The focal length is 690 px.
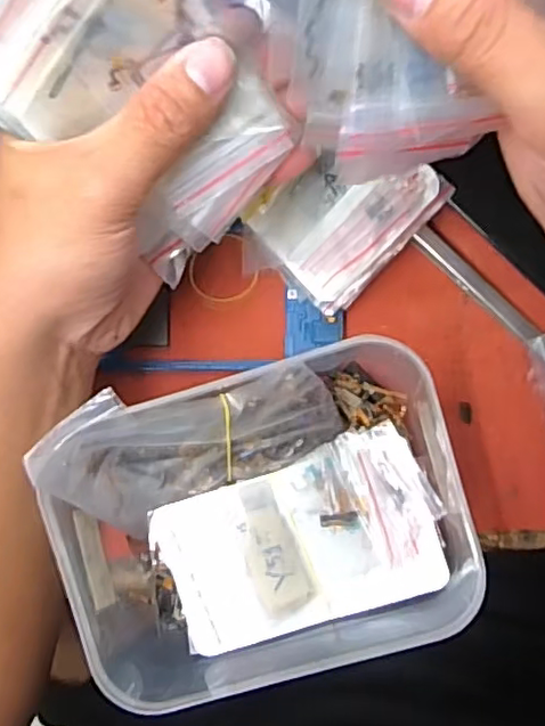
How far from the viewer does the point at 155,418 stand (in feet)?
0.965

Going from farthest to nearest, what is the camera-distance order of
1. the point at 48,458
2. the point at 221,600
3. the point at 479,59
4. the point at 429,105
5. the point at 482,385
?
the point at 482,385 > the point at 221,600 > the point at 48,458 > the point at 429,105 > the point at 479,59

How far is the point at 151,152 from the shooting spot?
0.241m

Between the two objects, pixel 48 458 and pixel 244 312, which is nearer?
pixel 48 458

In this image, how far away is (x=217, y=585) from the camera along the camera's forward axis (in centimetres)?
31.1

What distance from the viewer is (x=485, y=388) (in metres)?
0.342

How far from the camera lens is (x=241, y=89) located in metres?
0.256

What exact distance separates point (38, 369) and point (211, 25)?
0.138 m

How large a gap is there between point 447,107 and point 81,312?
14.6 centimetres

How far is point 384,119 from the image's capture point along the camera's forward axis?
0.237 metres

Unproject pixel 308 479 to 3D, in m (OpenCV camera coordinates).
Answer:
(0.017, 0.056, 0.325)

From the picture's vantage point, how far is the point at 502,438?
34.0 cm

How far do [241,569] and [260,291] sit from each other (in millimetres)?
138

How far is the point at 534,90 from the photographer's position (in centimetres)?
19.7

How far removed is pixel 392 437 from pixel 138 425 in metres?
0.116

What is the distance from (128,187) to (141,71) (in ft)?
0.134

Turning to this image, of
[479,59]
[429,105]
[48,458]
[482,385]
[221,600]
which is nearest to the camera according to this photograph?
[479,59]

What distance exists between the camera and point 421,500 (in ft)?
1.042

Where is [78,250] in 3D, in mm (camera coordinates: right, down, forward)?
(-66, -38, 241)

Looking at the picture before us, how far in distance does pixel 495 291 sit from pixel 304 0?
0.181m

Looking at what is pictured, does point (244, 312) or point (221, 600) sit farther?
point (244, 312)

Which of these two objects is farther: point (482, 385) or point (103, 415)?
point (482, 385)

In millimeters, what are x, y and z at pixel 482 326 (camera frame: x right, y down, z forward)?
(104, -17, 344)
